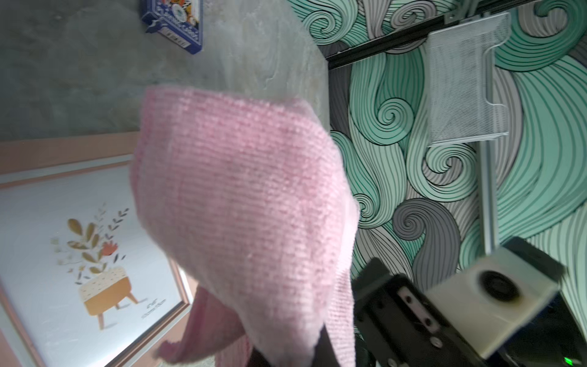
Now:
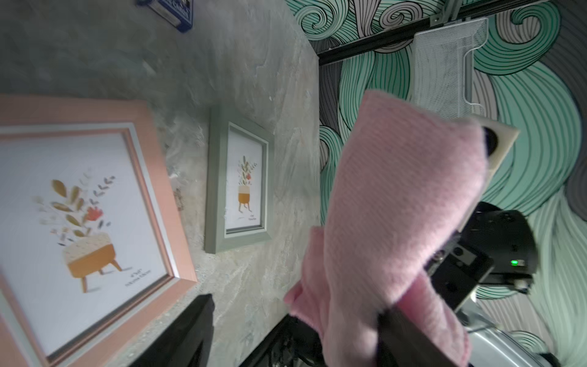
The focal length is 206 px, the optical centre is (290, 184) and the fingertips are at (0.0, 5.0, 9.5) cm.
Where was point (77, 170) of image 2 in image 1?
[91, 207]
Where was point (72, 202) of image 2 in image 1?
[88, 239]
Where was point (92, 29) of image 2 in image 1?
[104, 61]
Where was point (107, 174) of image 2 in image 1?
[121, 207]
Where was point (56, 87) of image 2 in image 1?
[71, 124]
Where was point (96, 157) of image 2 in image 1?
[109, 191]
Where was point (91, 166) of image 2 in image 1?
[105, 201]
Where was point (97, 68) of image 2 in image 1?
[109, 100]
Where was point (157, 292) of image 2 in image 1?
[173, 321]
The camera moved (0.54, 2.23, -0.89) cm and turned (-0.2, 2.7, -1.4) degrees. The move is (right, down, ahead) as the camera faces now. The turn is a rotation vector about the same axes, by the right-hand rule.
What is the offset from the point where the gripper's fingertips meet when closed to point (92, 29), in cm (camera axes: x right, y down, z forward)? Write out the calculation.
In image 1: (104, 61)
Lens distortion: small, but non-square pixels can throw off triangulation
Depth by eye ≈ 17.7 cm
Right of the camera ≈ -17.1 cm
Down from the camera ≈ -12.6 cm
Offset = (right, down, depth) - fingertips = (-17.1, -12.6, 17.7) - (0.0, 5.0, 9.5) = (-17.1, -17.6, 8.2) cm
Would closing now pinch that exact spot? no
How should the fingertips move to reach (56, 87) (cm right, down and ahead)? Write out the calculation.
In image 1: (71, 124)
Lens distortion: small
Without the rotation = (71, 124) rotated by (0.2, -2.7, 1.4) degrees = (51, 114)
Disparity in y = 114 - 87 = 27 px
Pixels from centre = 114 - 184 = -70 px
Depth = (focal length × move down - pixels from centre × move ahead) / disparity = (206 × 2.23 - (-70) × (-0.89)) / 27 = (459.38 - 62.3) / 27 = 397.08 / 27 = 14.7 cm
Right of the camera ≈ -16.8 cm
Down from the camera ≈ -6.6 cm
Offset = (right, down, depth) - fingertips = (-16.8, -6.6, 14.7) - (0.0, 5.0, 9.5) = (-16.8, -11.6, 5.2) cm
Would closing now pinch that exact spot? no
